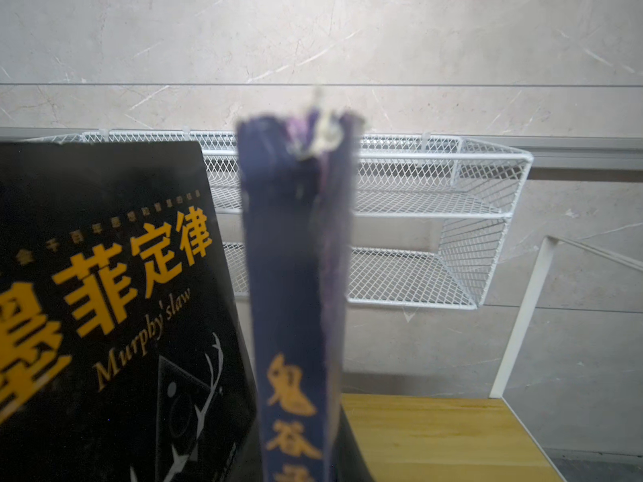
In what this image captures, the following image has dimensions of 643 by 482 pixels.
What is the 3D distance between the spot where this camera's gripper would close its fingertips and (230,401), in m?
0.099

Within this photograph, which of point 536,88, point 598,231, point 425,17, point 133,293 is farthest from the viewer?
point 598,231

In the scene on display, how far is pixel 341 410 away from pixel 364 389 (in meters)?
0.413

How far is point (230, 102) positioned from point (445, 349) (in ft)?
1.429

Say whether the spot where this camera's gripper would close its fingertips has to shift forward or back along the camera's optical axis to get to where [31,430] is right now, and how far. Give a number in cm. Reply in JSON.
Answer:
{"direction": "back", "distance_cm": 2.8}

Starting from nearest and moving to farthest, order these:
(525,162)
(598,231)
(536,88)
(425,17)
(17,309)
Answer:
(17,309) → (525,162) → (425,17) → (536,88) → (598,231)

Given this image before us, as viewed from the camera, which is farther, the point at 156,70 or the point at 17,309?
the point at 156,70

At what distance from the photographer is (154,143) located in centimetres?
12.1

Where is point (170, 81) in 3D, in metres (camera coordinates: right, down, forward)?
(-0.178, -0.175, 0.306)

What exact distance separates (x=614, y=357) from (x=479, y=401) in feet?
1.027

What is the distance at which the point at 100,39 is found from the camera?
292 millimetres

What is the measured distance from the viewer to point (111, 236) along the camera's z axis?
95 mm

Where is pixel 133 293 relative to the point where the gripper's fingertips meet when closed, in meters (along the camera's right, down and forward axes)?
(-0.068, -0.031, 0.010)

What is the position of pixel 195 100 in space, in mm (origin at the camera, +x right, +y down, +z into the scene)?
(-151, -157, 312)

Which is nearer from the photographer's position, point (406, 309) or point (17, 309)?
point (17, 309)

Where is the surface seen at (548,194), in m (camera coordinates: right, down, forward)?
(0.275, -0.053, 0.352)

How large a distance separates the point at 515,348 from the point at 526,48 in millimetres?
286

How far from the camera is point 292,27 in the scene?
29.0 cm

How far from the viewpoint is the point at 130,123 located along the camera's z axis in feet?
1.049

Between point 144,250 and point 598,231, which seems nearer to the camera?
point 144,250

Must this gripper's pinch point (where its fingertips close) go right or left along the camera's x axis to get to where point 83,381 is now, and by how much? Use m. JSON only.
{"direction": "left", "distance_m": 0.068}

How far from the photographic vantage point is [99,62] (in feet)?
0.981

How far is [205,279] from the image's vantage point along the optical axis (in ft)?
0.514

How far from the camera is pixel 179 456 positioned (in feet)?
0.395

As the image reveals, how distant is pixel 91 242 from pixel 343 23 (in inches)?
12.35

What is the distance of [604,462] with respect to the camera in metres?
0.442

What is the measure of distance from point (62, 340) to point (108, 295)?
0.064 ft
